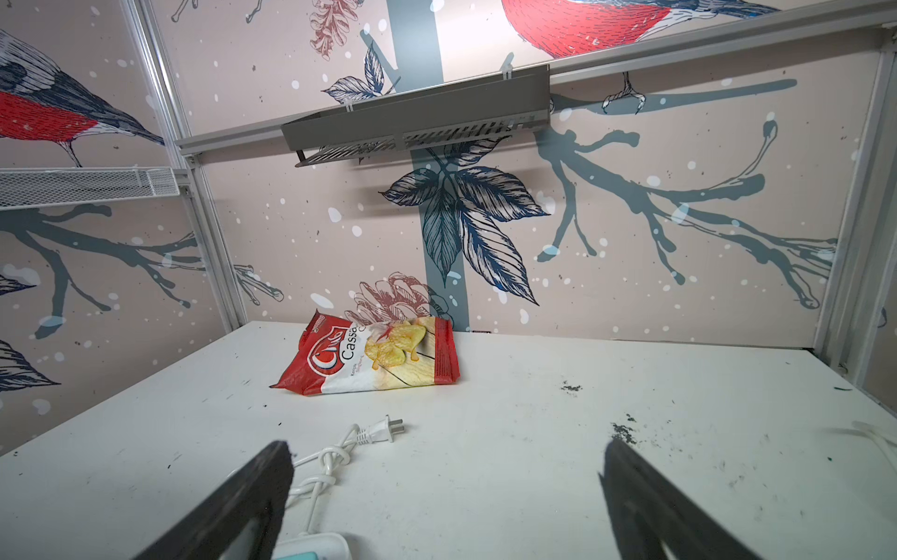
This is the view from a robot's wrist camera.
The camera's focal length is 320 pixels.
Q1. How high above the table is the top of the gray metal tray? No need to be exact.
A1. 0.38 m.

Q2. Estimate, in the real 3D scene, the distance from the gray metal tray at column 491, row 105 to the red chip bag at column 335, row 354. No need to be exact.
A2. 0.42 m.

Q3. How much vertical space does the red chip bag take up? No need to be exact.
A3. 0.06 m.

